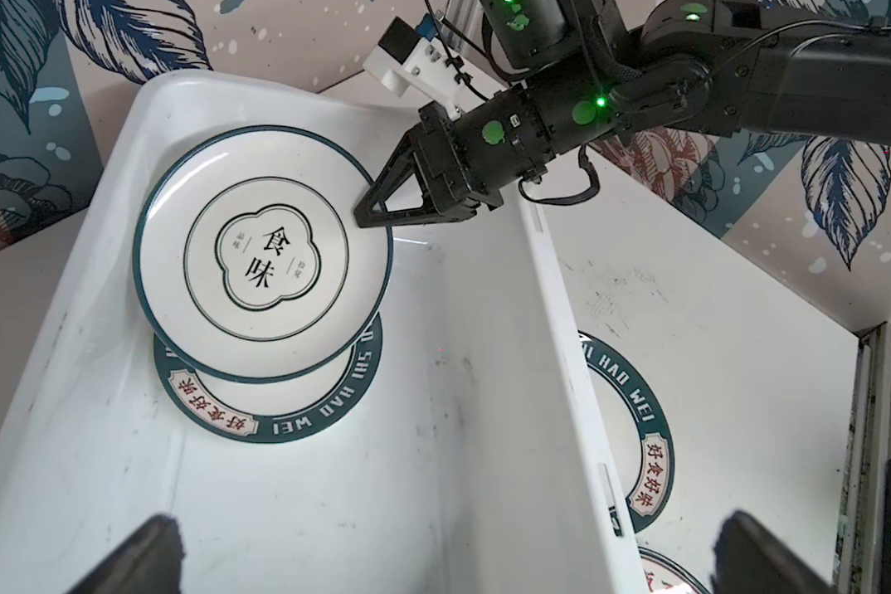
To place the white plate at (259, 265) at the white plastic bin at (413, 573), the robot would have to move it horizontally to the right in the image.
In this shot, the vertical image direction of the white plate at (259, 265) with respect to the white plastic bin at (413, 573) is up.
